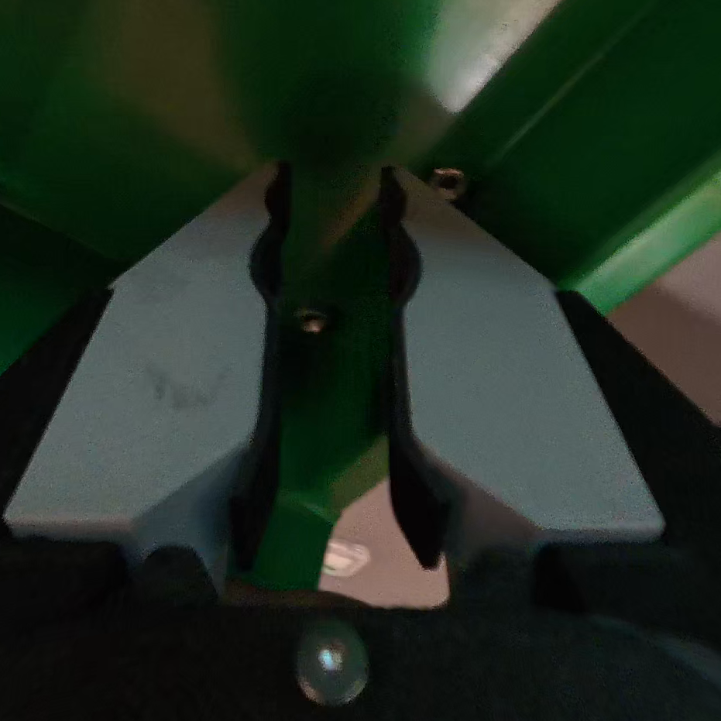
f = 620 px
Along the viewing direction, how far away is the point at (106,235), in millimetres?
170 millimetres.
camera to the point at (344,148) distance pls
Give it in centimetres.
15.2 centimetres.
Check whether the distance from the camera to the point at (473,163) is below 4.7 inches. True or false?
False.
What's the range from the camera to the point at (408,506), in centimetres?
8.3 centimetres.
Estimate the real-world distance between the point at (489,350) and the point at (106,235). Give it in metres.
0.127 metres.
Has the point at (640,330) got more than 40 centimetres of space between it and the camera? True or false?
False.
